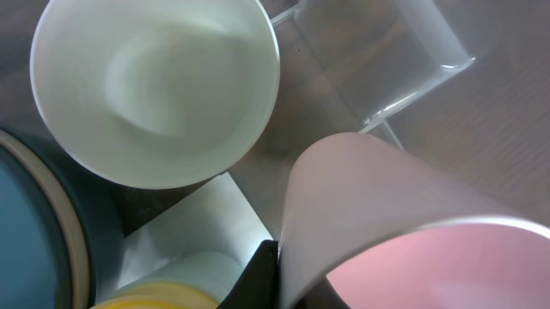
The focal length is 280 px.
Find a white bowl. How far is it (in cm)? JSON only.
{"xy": [155, 69], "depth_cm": 18.5}
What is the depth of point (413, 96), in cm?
21.3
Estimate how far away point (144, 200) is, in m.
0.197
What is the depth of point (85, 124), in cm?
15.0
